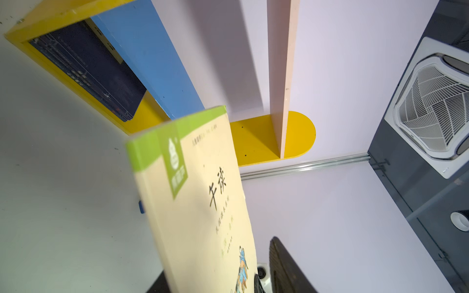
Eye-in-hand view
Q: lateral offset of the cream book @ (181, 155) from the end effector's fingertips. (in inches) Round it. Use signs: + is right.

-1

